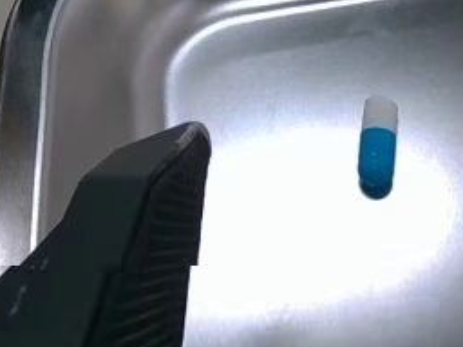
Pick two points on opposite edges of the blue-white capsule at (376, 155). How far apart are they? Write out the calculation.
Real size ≈ 2.3 cm
Edge pixels: (373, 197), (381, 97)
Size in pixels = √((381 - 373)² + (197 - 97)²) = 100 px
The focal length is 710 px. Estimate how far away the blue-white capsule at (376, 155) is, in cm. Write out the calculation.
Distance from the camera = focal length · real size / size in pixels = 710 · 2.3 / 100 = 16.3 cm
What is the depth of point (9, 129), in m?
0.134
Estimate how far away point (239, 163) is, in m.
0.155
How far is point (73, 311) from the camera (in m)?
0.061
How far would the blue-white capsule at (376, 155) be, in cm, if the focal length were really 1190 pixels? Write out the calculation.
Distance from the camera = focal length · real size / size in pixels = 1190 · 2.3 / 100 = 27.4 cm
